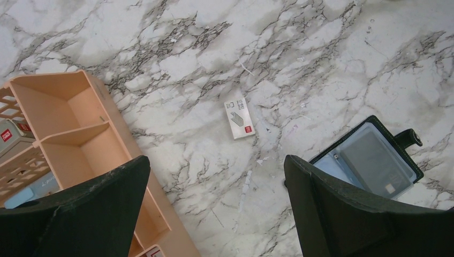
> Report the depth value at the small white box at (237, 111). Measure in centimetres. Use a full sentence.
The distance from the camera to the small white box at (237, 111) is 31.6 centimetres.
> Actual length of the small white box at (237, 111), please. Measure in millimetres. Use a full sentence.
Measured along its longest side, the small white box at (237, 111) is about 54 millimetres.
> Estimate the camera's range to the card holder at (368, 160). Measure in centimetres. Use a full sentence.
Relative to the camera, the card holder at (368, 160) sits at a depth of 30.3 centimetres.
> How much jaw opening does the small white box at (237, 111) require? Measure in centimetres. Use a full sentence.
For the small white box at (237, 111), the width is 2.8 centimetres.
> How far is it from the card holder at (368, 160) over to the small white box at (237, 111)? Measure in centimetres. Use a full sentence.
The straight-line distance between the card holder at (368, 160) and the small white box at (237, 111) is 18.4 centimetres.
